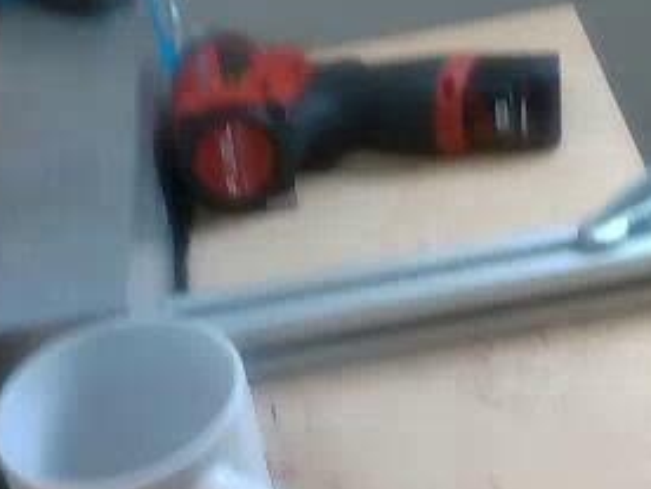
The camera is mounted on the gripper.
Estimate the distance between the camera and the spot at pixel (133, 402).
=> About 486 mm
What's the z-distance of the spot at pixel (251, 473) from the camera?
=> About 447 mm
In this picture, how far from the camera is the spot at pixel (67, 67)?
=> About 656 mm
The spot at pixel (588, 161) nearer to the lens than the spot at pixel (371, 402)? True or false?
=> False
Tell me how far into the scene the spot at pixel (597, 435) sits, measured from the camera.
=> About 528 mm
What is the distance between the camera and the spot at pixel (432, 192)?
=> About 665 mm
